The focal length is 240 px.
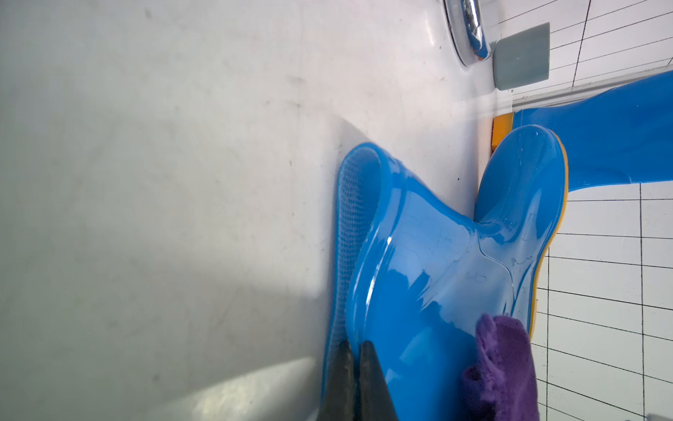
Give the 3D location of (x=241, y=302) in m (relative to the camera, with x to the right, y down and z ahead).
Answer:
(-0.026, 0.024, 0.068)

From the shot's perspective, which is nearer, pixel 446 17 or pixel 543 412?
pixel 446 17

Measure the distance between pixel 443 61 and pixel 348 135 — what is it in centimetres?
15.6

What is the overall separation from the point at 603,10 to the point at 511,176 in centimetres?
44.7

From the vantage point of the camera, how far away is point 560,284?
0.585 metres

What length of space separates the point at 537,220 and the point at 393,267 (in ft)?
0.580

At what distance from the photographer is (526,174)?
20.9 cm

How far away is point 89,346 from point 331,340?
0.216 ft

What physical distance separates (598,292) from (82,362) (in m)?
0.840

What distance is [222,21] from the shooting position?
6.2 cm

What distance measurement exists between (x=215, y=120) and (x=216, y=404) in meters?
0.067

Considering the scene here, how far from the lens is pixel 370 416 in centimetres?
6.0

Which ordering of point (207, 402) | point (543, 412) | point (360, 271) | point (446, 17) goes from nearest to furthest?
1. point (207, 402)
2. point (360, 271)
3. point (446, 17)
4. point (543, 412)

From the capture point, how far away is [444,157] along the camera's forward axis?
0.681ft

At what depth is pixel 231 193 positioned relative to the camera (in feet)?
0.212

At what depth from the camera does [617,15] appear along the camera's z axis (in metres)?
0.395

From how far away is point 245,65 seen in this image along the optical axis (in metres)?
0.067

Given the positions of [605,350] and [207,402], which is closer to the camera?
[207,402]

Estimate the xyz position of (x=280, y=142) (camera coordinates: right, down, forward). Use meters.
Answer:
(-0.017, -0.019, 0.076)

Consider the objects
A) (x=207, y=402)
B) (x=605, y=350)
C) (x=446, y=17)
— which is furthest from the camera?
(x=605, y=350)

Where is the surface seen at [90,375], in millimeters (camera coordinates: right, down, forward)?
(-45, 28, 47)

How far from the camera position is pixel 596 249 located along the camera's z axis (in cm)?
55.1

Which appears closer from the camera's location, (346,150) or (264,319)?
(264,319)
